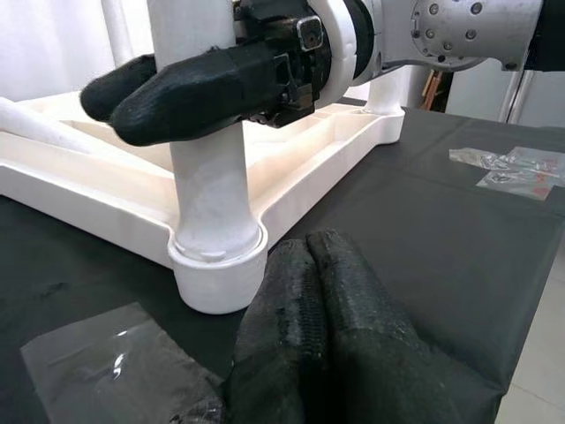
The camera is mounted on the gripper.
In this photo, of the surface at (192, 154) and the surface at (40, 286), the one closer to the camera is the surface at (192, 154).
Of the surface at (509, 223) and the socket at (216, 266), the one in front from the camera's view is the socket at (216, 266).
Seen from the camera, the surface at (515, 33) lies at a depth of 17.7cm.
